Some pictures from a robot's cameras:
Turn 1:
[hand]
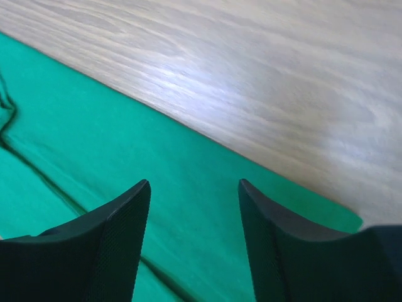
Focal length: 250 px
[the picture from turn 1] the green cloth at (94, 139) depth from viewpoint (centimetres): 25
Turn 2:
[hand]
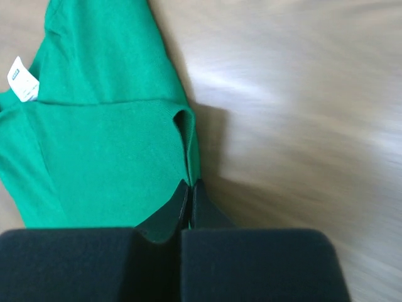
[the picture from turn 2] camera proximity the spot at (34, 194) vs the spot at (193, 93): spot at (193, 93)
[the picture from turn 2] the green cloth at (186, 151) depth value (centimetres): 15
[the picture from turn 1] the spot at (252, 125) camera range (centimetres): 19
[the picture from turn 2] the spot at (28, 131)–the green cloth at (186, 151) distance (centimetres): 18
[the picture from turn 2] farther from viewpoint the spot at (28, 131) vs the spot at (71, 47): spot at (28, 131)
